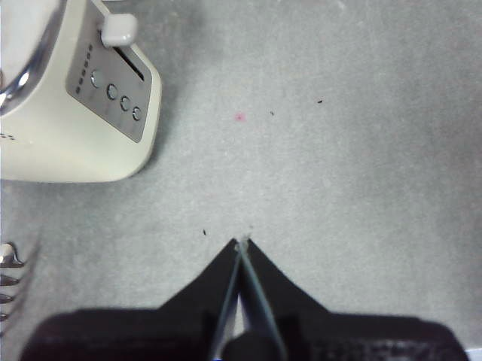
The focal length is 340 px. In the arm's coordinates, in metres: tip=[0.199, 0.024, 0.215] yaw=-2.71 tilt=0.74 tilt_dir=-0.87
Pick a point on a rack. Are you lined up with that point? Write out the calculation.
Rack: pixel (10, 282)
Where the gripper would land if lowered straight down: (295, 276)
Error right in the image: about -0.312 m
Error up in the image: about -0.006 m
Image right, in the arm's axes = (cos(yaw), sin(yaw)) = (cos(-2.71), sin(-2.71)) = (-0.908, -0.418)
Image up, in the arm's axes = (-sin(yaw), cos(yaw)) = (0.418, -0.908)
Move = error right * image right + error up * image up = -0.312 * (-0.908, -0.418) + (-0.006) * (0.418, -0.908) = (0.281, 0.136) m
New position = tip + move = (0.199, 0.024) + (0.281, 0.136) = (0.480, 0.160) m
Distance to move = sqrt(0.281^2 + 0.136^2) = 0.312 m
Lined up (within 0.02 m)? 0.312 >= 0.02, so no
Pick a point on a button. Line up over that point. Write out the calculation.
Button: pixel (112, 92)
Where the gripper would land if lowered straight down: (295, 276)
Error right in the image: about -0.142 m
Error up in the image: about 0.149 m
Image right, in the arm's axes = (cos(yaw), sin(yaw)) = (cos(-2.71), sin(-2.71)) = (-0.908, -0.418)
Image up, in the arm's axes = (-sin(yaw), cos(yaw)) = (0.418, -0.908)
Move = error right * image right + error up * image up = -0.142 * (-0.908, -0.418) + 0.149 * (0.418, -0.908) = (0.191, -0.076) m
New position = tip + move = (0.199, 0.024) + (0.191, -0.076) = (0.390, -0.052) m
Distance to move = sqrt(0.191^2 + (-0.076)^2) = 0.206 m
Lined up already (within 0.02 m)? 0.206 >= 0.02, so no
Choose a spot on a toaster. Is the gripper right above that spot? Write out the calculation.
Toaster: pixel (68, 113)
Where the gripper would land if lowered straight down: (295, 276)
Error right in the image: about -0.152 m
Error up in the image: about 0.111 m
Image right, in the arm's axes = (cos(yaw), sin(yaw)) = (cos(-2.71), sin(-2.71)) = (-0.908, -0.418)
Image up, in the arm's axes = (-sin(yaw), cos(yaw)) = (0.418, -0.908)
Move = error right * image right + error up * image up = -0.152 * (-0.908, -0.418) + 0.111 * (0.418, -0.908) = (0.184, -0.037) m
New position = tip + move = (0.199, 0.024) + (0.184, -0.037) = (0.383, -0.013) m
Distance to move = sqrt(0.184^2 + (-0.037)^2) = 0.188 m
Lined up (within 0.02 m)? 0.188 >= 0.02, so no
